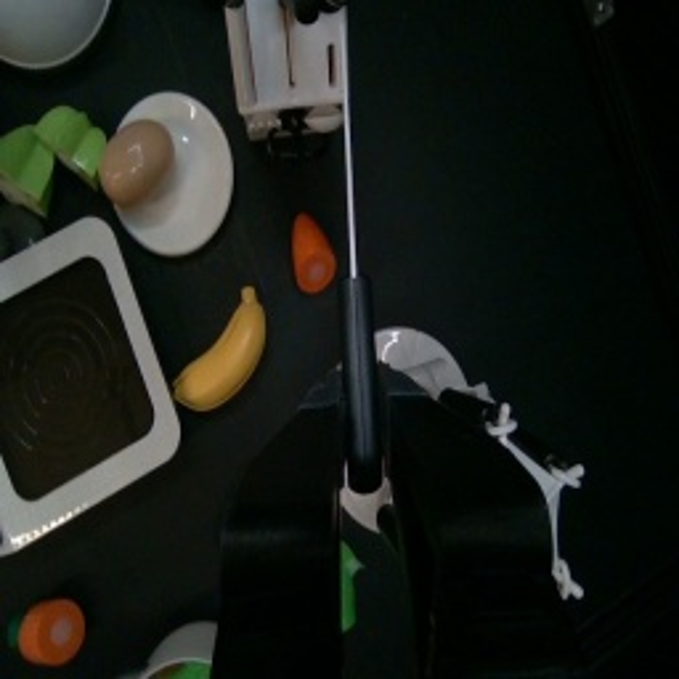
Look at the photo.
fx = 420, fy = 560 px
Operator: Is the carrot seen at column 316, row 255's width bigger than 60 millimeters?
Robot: No.
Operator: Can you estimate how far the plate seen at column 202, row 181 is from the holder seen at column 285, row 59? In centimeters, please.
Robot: 11.9 centimeters.
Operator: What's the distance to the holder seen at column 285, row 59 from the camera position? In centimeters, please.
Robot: 25.6 centimeters.
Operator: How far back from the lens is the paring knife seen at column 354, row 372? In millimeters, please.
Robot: 118 millimeters.
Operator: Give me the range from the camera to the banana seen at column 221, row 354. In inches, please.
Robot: 12.8 inches.
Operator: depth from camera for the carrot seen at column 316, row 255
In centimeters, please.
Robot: 33.4 centimeters.
